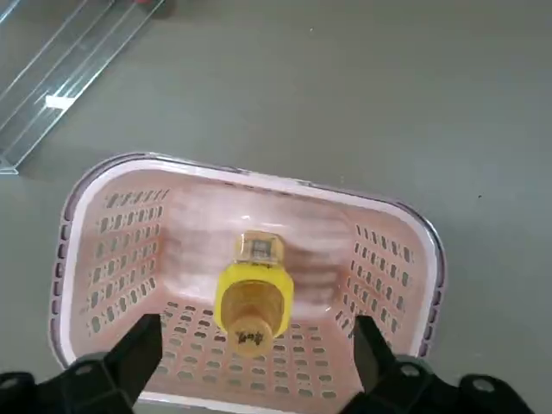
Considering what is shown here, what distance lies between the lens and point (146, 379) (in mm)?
127

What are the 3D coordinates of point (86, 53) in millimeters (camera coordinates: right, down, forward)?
(-226, -188, 393)

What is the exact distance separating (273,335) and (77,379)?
143mm

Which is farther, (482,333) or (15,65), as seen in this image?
(482,333)

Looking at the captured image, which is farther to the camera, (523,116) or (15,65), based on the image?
(523,116)

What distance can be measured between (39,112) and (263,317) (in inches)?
15.01

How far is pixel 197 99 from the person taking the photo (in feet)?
1.341

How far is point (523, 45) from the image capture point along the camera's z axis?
1.367ft

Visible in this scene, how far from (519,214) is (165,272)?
471mm

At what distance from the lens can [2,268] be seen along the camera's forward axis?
1.389ft

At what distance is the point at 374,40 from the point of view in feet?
1.341

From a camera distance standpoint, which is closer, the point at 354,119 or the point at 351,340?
the point at 351,340

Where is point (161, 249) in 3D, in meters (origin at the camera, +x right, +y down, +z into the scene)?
(-0.144, 0.047, 0.414)

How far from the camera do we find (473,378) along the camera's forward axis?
9.4 centimetres

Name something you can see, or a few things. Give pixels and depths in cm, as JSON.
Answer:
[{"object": "yellow drink", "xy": [254, 297], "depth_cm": 23.7}]

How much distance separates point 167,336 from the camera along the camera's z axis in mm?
348

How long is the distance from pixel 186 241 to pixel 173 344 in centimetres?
13.0

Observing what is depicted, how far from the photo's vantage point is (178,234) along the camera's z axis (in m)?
0.420
